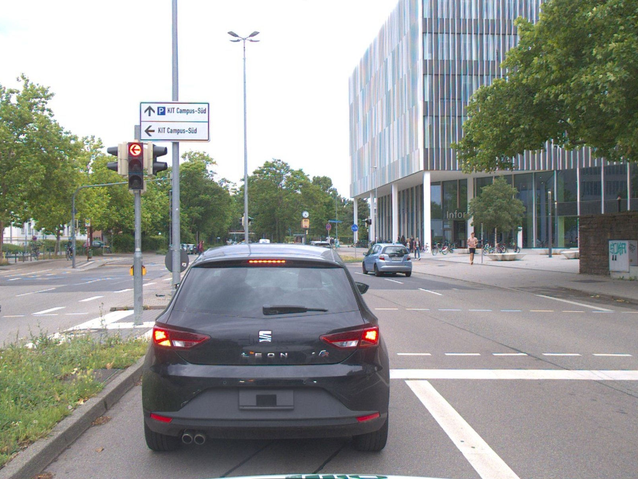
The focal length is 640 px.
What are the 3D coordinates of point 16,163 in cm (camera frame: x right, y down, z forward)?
(-2069, -496, 4352)

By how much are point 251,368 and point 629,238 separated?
23.3 meters

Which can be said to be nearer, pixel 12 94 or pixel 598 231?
pixel 598 231

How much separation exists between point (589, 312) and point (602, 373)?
7.61m

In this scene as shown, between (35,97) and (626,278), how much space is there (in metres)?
39.2

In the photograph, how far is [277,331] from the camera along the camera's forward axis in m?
4.01

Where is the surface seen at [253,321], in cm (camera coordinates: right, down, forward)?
(-41, 49, 402)

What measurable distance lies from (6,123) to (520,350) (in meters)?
42.1

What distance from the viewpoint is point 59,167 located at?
4431 cm

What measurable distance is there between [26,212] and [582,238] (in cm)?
3956

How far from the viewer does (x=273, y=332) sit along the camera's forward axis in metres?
4.06

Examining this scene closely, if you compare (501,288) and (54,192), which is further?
(54,192)

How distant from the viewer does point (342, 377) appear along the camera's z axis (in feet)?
13.2

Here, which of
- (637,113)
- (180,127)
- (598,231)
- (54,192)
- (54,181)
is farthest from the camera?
(54,192)

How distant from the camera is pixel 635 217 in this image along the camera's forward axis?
912 inches

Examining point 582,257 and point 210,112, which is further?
point 582,257

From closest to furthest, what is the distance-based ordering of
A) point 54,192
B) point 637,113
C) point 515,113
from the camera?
point 637,113 → point 515,113 → point 54,192

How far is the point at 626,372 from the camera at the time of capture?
763 cm

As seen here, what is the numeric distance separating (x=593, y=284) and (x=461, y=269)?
39.9 feet

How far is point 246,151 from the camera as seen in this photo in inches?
1664

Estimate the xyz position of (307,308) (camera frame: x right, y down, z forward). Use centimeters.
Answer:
(-7, 42, 408)

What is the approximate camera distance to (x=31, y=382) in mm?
5633

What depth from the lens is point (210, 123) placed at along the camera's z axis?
15940 millimetres
